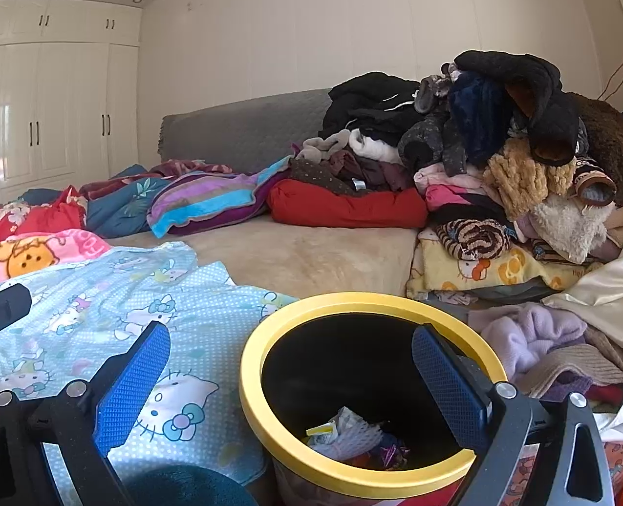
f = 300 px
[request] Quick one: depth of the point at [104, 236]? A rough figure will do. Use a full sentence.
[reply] In this image, the depth of the point at [104, 236] is roughly 0.84 metres.
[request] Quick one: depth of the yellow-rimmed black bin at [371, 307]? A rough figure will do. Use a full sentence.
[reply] In this image, the depth of the yellow-rimmed black bin at [371, 307] is roughly 0.38 metres.
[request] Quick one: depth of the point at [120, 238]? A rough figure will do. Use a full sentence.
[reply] In this image, the depth of the point at [120, 238] is roughly 0.87 metres.
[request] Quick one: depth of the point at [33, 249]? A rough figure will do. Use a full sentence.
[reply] In this image, the depth of the point at [33, 249] is roughly 0.49 metres.
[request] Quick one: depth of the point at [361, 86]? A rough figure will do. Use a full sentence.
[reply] In this image, the depth of the point at [361, 86] is roughly 1.10 metres.
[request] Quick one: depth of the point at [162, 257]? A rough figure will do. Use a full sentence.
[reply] In this image, the depth of the point at [162, 257] is roughly 0.66 metres.
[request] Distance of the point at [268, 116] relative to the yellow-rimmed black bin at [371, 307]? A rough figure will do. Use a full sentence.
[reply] The vector from the yellow-rimmed black bin at [371, 307] to the point at [268, 116] has a length of 1.61 metres.
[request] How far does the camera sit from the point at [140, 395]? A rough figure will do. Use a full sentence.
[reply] In camera coordinates, the point at [140, 395] has a depth of 0.08 metres.
